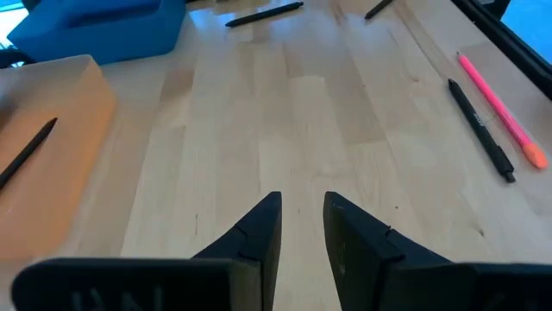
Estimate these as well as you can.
side offset from the jaws to the black pen at (493, 149)	20.3 cm to the right
the black pen at (493, 149) forward distance from tips along the tool axis	16.5 cm
